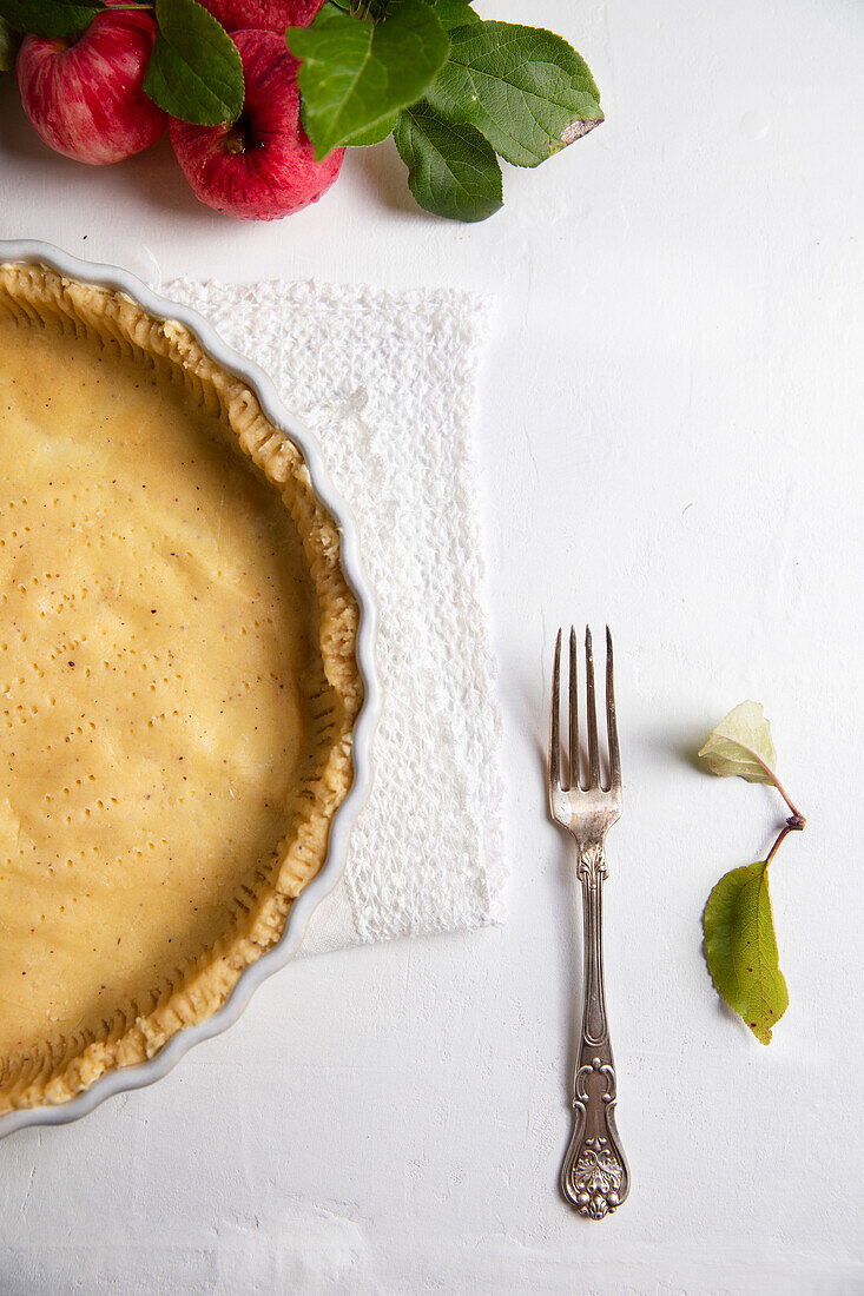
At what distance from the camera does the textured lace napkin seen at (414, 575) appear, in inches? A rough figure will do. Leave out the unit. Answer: 15
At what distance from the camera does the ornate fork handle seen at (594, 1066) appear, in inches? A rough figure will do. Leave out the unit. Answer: 15
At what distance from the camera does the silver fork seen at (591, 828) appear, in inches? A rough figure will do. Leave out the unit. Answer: 15
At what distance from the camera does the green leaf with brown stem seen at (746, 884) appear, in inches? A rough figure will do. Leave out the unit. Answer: 16
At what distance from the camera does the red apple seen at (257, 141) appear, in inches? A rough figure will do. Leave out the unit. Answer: 14
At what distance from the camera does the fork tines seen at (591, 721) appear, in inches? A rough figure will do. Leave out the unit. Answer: 15
